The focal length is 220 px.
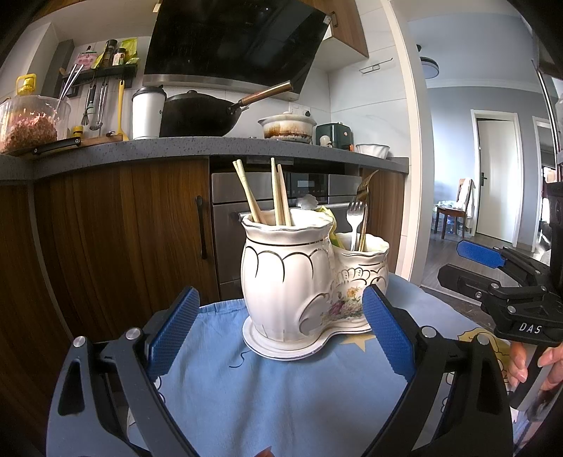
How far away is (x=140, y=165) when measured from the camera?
387 mm

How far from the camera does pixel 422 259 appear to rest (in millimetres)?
1147

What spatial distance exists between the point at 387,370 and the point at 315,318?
10.7 cm

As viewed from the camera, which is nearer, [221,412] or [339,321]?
[221,412]

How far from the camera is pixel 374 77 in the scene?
1011 millimetres

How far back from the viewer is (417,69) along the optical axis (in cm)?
83.3

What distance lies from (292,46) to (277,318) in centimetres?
129.9

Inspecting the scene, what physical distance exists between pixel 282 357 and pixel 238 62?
3.911ft

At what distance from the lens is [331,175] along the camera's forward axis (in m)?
0.710

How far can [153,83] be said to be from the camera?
716mm

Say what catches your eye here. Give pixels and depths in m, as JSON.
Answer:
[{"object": "blue tabletop", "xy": [247, 394], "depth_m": 0.156}]

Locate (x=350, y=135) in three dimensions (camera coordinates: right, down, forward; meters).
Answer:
(0.452, -0.602, 1.223)

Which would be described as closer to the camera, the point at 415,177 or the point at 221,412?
the point at 221,412

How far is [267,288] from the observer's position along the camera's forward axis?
0.577 ft

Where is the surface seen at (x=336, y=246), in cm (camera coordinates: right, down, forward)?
(6.7, 1.8, 24.3)

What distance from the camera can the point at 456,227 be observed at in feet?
7.867

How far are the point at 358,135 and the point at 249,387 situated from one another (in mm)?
1429

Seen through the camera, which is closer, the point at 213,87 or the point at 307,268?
the point at 307,268
